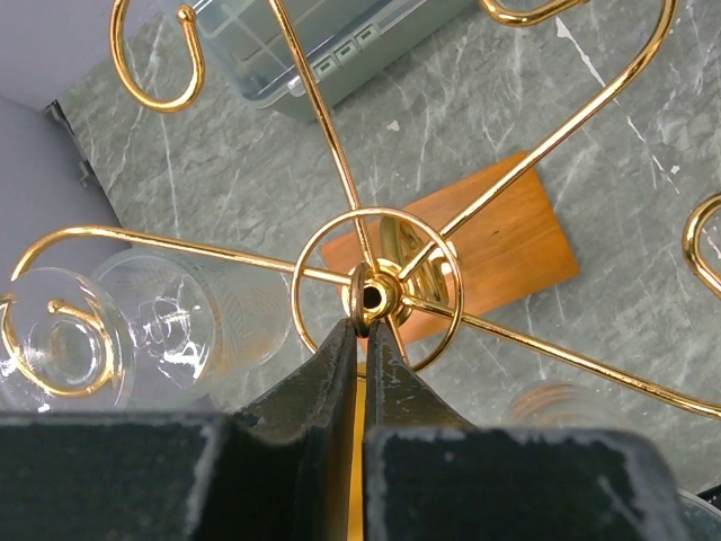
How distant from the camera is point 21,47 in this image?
0.53 m

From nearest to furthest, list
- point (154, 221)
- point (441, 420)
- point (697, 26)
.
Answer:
1. point (441, 420)
2. point (697, 26)
3. point (154, 221)

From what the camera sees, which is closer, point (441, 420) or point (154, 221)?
point (441, 420)

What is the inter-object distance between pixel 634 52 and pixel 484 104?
0.450 ft

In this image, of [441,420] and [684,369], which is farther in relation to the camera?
[684,369]

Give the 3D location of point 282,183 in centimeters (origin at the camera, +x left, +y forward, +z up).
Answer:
(8.1, 51.7, 9.2)

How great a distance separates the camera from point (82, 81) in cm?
59.0

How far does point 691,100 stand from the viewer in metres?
0.41

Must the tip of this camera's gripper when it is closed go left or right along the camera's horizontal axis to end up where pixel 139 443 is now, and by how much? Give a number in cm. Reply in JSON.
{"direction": "left", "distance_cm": 1.7}

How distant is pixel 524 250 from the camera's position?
430 millimetres

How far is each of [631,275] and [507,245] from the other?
0.11m

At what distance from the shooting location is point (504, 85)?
17.88 inches

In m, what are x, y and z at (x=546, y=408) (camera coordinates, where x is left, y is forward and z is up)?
(-0.172, 0.437, -0.127)

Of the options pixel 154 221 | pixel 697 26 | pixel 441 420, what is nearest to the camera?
pixel 441 420

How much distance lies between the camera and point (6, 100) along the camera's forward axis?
57.8 cm

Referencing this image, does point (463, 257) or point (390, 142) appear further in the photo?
point (390, 142)

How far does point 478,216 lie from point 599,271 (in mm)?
121

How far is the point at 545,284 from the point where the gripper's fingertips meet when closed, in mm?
321

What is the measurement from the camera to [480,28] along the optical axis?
0.46 meters

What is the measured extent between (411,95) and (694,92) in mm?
252

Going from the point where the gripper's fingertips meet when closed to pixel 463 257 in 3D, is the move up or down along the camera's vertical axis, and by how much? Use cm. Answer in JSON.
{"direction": "up", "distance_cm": 3.0}

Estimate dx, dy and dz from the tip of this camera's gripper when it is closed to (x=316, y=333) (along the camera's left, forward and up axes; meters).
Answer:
(0.047, 0.357, -0.046)

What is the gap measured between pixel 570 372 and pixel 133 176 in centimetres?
51.4

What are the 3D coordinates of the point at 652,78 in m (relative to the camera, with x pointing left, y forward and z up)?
(-0.260, 0.417, 0.171)

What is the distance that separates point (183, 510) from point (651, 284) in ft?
1.55

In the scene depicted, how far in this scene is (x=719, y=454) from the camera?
1.321 ft

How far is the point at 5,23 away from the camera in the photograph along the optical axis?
49.7 centimetres
